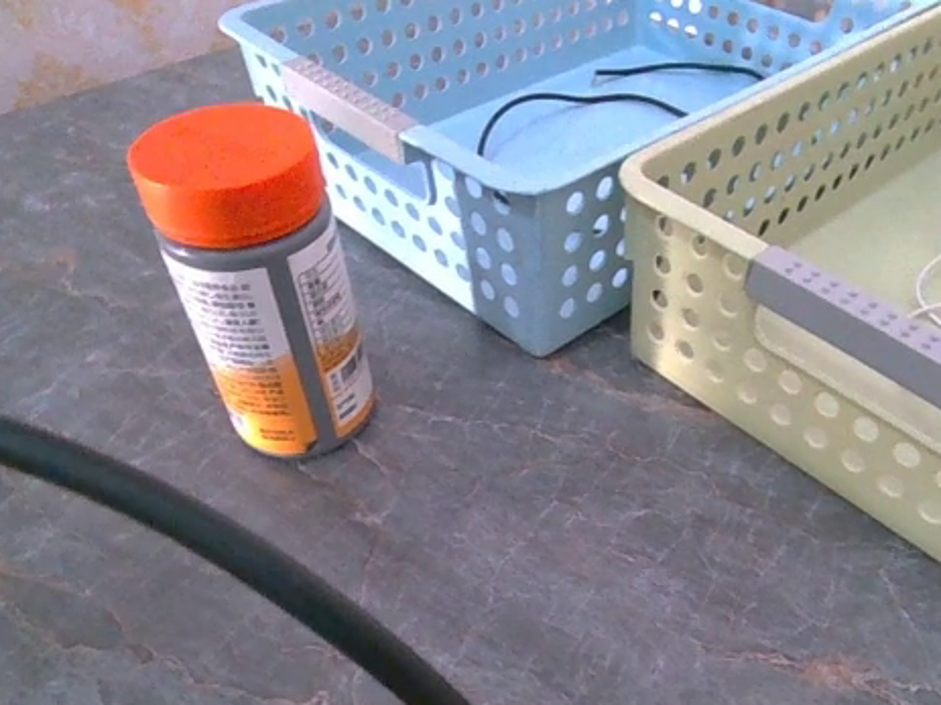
Versus the green basket near (791, 216), is the blue basket near (399, 78) further right or further left in the image?
Answer:
Left.
Given that the green basket near (791, 216) won't move, must the small bottle go left or right to reach it?
Answer:
Right.
Up or down in the image: which way must the green basket near (791, 216) move to reach the blue basket near (399, 78)?
Answer:
Up.
So to get the green basket near (791, 216) to the small bottle, are we moving it closer to the camera or farther from the camera?
Answer:
Closer.
Quick one: the small bottle narrower than 21 millimetres?
Answer:
No.
